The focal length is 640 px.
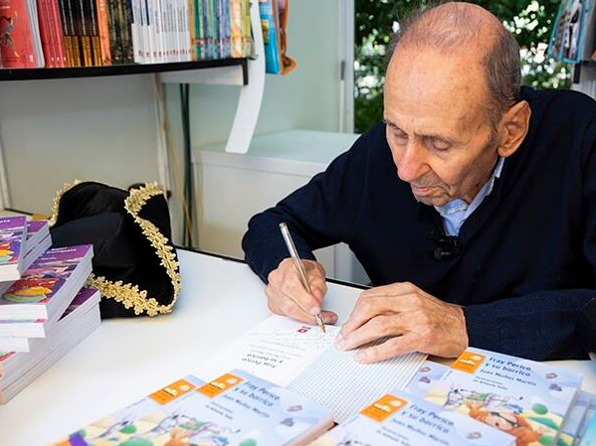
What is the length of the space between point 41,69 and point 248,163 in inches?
34.7

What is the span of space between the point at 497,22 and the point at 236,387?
0.72m

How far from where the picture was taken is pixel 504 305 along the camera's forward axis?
0.97 m

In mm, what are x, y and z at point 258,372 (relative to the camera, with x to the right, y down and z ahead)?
(-54, 208, 889)

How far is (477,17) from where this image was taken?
1025 mm

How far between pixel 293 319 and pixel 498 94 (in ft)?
1.65

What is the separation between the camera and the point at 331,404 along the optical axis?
801 millimetres

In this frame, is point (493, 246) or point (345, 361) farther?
point (493, 246)

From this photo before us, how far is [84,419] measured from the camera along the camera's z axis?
832mm

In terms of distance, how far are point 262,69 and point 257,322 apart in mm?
1097

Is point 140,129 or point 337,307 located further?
point 140,129

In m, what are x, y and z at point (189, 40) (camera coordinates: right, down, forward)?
(-0.29, -0.49, 1.77)

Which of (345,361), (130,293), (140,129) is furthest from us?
(140,129)

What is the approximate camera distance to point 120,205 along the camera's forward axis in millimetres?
1300

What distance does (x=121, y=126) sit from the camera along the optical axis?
6.90 feet

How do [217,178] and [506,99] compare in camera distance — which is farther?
[217,178]

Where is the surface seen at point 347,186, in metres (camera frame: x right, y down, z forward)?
(0.11, -0.08, 1.40)

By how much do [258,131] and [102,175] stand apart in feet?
2.66

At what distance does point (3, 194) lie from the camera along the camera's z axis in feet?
5.86

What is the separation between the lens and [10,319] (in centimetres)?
94

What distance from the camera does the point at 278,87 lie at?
2.78 m

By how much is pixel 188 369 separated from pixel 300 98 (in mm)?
2162

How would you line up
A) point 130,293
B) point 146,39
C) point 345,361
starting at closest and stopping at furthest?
point 345,361
point 130,293
point 146,39
